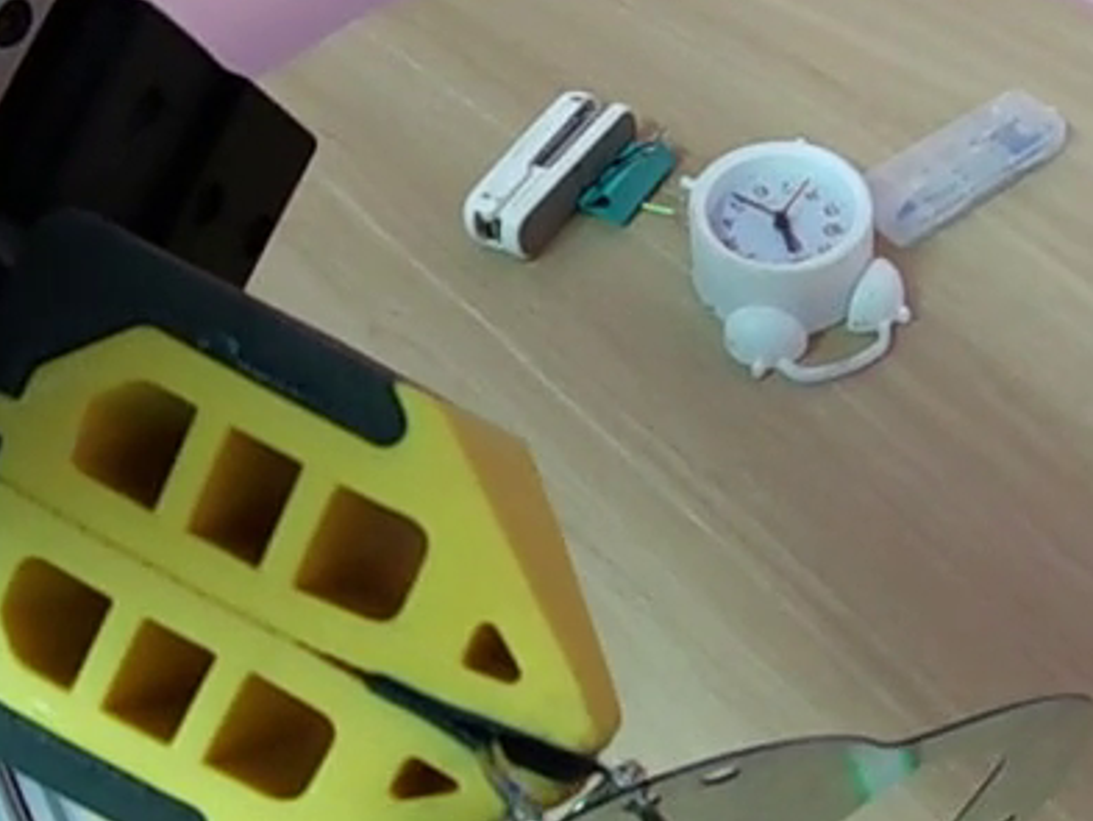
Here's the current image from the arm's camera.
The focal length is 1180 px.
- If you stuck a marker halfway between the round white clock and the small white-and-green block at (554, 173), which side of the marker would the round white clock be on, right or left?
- right
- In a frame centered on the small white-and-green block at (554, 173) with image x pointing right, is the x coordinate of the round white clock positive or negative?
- positive
